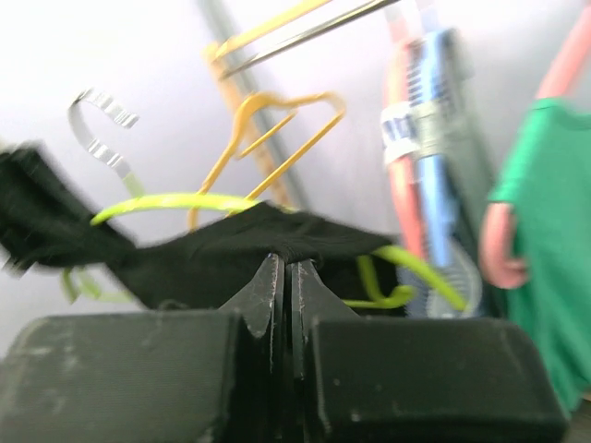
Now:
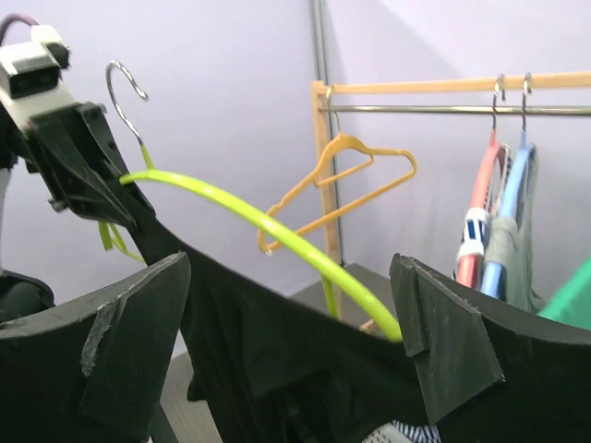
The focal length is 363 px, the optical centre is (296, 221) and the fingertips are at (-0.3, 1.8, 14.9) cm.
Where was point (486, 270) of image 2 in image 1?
[421, 169]
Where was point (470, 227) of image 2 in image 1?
[389, 130]
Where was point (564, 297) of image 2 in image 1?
[515, 166]
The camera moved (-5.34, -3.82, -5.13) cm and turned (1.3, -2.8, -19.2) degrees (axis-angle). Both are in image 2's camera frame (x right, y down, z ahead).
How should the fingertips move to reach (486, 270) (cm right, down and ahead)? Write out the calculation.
Same point in image 1: (421, 169)
Lens distortion: small
With the camera's turn undone = (421, 169) rotated by (-1.3, 2.8, 19.2) degrees = (450, 224)
Parallax in y = 224 - 270 = -46 px
Pixels from centre = 224 - 221 = 3 px
Depth = (focal length * move down - pixels from centre * move ahead) / parallax = (363 * (-3.82) - 3 * (-5.13)) / (-46) = (-1386.66 - (-15.39)) / (-46) = -1371.27 / (-46) = 29.8 cm
Right of the camera = (x - centre x) * depth / focal length = (486 - 296) * 29.8 / 363 = 15.6 cm
Down from the camera = (y - centre y) * depth / focal length = (270 - 221) * 29.8 / 363 = 4.0 cm
Offset = (right, down, depth) - fingertips = (15.6, 4.0, 29.8) - (-0.3, 1.8, 14.9) = (15.9, 2.2, 14.9) cm
Between the fingers? no
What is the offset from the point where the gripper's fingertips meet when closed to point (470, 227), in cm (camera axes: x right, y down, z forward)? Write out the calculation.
Same point in image 1: (389, 130)
Lens distortion: small
With the camera's turn undone = (389, 130) rotated by (-1.3, 2.8, 19.2) degrees = (431, 176)
Parallax in y = 176 - 227 = -51 px
Pixels from centre = 176 - 221 = -45 px
Depth = (focal length * move down - pixels from centre * move ahead) / parallax = (363 * (-3.82) - (-45) * (-5.13)) / (-51) = (-1386.66 - 230.85) / (-51) = -1617.51 / (-51) = 31.7 cm
Right of the camera ~ 15.4 cm
Down from the camera ~ 0.6 cm
Offset = (right, down, depth) - fingertips = (15.4, 0.6, 31.7) - (-0.3, 1.8, 14.9) = (15.7, -1.2, 16.8) cm
Between the fingers? no
